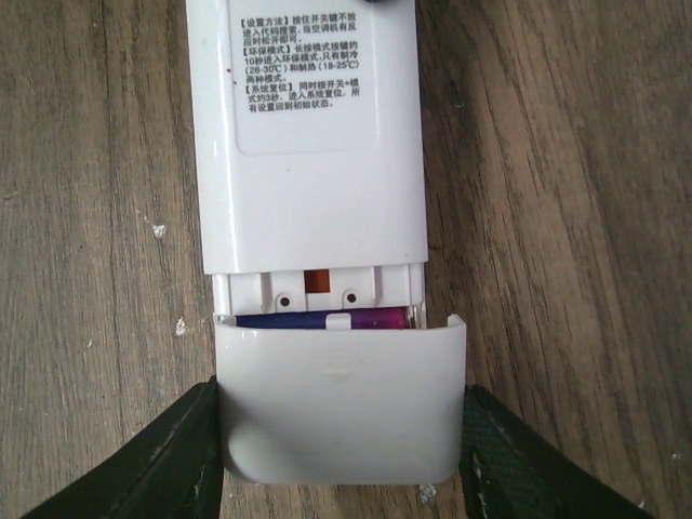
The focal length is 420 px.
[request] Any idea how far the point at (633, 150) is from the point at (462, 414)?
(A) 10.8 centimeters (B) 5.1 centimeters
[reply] (A)
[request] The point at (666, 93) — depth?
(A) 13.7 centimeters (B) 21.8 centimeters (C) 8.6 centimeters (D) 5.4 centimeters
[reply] (A)
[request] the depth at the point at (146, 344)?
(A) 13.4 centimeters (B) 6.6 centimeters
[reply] (A)
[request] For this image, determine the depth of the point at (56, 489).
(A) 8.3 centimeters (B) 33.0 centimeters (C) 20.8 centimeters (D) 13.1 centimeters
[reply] (D)
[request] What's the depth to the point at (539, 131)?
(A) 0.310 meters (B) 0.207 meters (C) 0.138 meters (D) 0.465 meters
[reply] (C)
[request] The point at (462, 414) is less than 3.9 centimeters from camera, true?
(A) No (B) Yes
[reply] (A)
